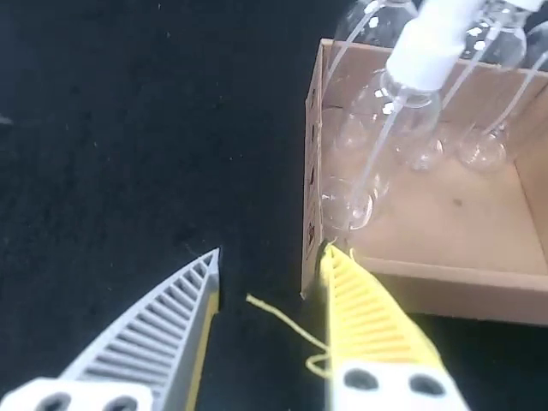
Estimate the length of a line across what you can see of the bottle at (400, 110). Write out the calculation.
True span ≈ 3.5 cm
Edges: (361, 90), (434, 127)
Span in pixels = √((434 − 361)² + (127 − 90)²) = 82 px
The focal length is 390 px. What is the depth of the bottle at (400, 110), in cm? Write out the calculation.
Distance = focal length × true span ÷ span in pixels = 390 × 3.5 ÷ 82 = 16.6 cm
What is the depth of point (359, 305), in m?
0.103
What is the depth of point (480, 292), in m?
0.167
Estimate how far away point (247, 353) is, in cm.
18.8
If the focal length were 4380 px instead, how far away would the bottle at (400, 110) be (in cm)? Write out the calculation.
Distance = focal length × true span ÷ span in pixels = 4380 × 3.5 ÷ 82 = 187.0 cm
